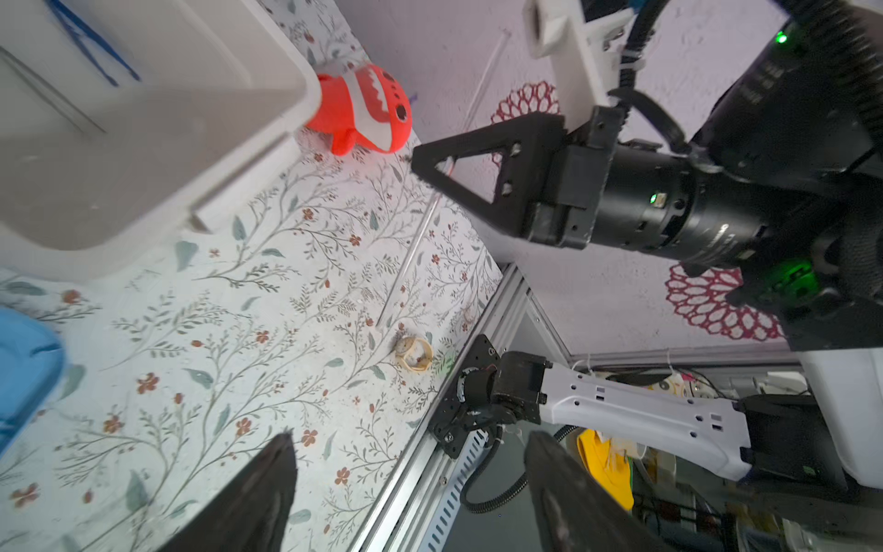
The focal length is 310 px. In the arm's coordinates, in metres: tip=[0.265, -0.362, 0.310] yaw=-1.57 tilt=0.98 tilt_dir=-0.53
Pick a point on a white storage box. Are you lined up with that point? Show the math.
White storage box: at (151, 162)
Spot straight below the gripper: (234, 409)
Offset right in the image ~ -0.117 m
Offset up in the image ~ 0.232 m
Image right, in the arm's axes = (cos(yaw), sin(yaw)) = (cos(-1.57), sin(-1.57)) = (0.001, -1.000)
Image up, in the arm's axes = (-sin(yaw), cos(yaw)) = (1.000, 0.001)
Move = offset right * image right + offset up * image up = -0.117 * (0.001, -1.000) + 0.232 * (1.000, 0.001) = (0.232, 0.117) m
Goal = tip + move = (0.265, -0.362) + (0.232, 0.117) = (0.497, -0.245) m
Distance to move = sqrt(0.232**2 + 0.117**2) = 0.260 m
Lined up (within 0.02 m)? 0.260 >= 0.02, so no
